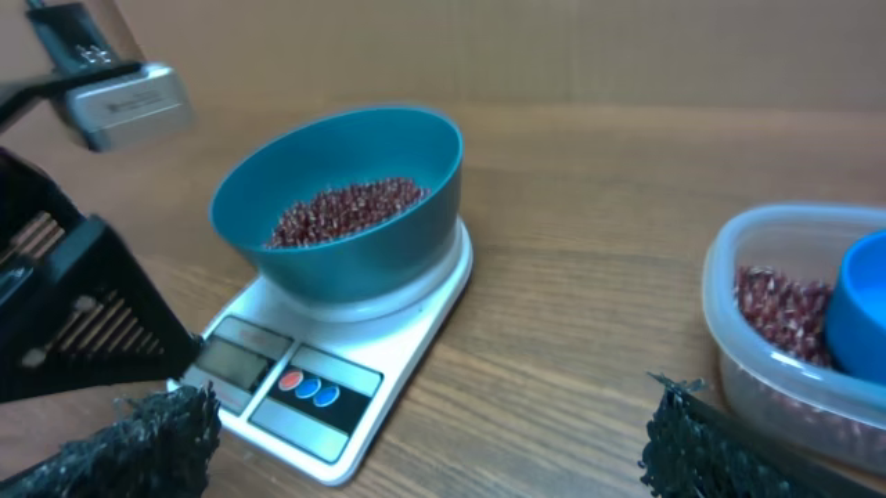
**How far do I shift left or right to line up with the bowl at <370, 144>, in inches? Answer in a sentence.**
The off-center distance of the bowl at <370, 144> from the gripper centerline is 2.3 in to the left.

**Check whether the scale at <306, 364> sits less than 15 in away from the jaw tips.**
Yes

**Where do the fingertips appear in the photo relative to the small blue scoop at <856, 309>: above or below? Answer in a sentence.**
In the photo, the fingertips are below the small blue scoop at <856, 309>.

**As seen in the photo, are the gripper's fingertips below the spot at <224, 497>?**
No.

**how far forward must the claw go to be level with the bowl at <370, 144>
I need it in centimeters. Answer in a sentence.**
To be level with the bowl at <370, 144>, the gripper must still advance 29.3 cm.

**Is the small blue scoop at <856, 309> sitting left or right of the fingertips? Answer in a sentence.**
With the gripper as reference, the small blue scoop at <856, 309> sits to the right.

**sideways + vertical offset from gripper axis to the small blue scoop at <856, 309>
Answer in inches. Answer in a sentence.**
The in-plane displacement from the gripper axis to the small blue scoop at <856, 309> amounts to 6.9 in to the right and 1.2 in down.

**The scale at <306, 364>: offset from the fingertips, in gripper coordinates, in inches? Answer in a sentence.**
The hand-frame displacement from the fingertips to the scale at <306, 364> is 3.3 in to the left, 4.3 in down and 5.9 in forward.

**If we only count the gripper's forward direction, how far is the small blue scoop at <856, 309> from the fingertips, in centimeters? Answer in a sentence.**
Projected onto the approach axis, the distance from the fingertips to the small blue scoop at <856, 309> comes to 9.0 cm.

